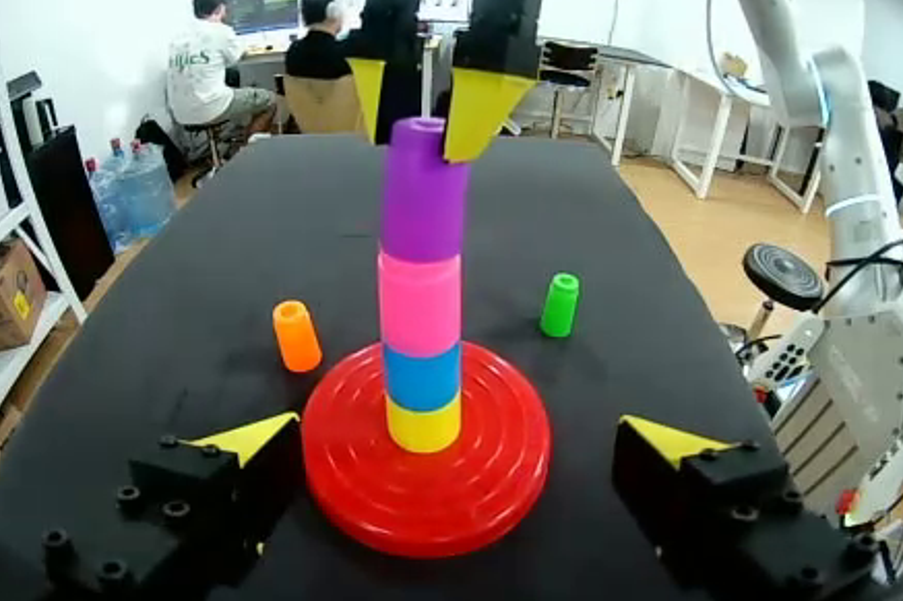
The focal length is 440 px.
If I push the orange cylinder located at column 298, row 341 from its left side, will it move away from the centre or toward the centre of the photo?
Toward the centre.

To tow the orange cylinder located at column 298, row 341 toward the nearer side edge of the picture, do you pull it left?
Yes.

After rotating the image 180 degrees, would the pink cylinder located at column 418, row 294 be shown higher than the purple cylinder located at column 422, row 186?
Yes.

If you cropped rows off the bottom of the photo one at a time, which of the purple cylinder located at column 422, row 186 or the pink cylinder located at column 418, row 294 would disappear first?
The pink cylinder.

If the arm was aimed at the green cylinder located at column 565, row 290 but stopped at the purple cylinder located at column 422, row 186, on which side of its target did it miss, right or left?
Left.

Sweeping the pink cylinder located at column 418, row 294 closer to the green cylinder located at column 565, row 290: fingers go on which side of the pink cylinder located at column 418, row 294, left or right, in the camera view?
Left.

